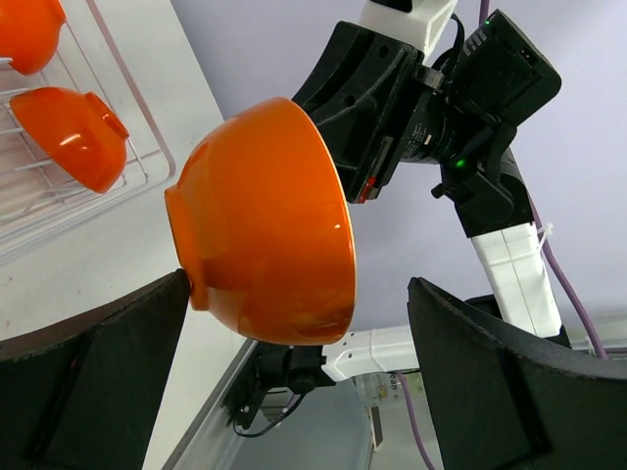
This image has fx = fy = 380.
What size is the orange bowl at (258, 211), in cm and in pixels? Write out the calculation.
Real size ~ 9.3 cm
Edges: (232, 119), (292, 344)
Size in pixels = sqrt((292 - 232)**2 + (344 - 119)**2) = 233 px
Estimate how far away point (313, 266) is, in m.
0.132
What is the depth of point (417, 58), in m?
0.227
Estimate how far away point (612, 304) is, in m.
0.734
